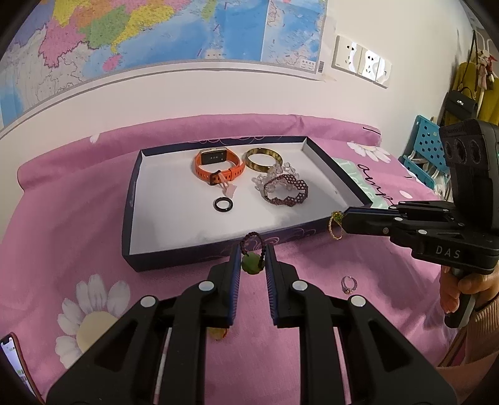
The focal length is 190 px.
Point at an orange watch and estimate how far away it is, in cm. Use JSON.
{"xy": [214, 155], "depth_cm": 28.0}
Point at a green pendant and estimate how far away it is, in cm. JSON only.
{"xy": [250, 262], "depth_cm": 12.0}
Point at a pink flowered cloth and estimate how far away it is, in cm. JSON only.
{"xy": [92, 168], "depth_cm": 23.7}
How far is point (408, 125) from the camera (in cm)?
56.7
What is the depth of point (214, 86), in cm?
30.8
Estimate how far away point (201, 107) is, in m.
0.327
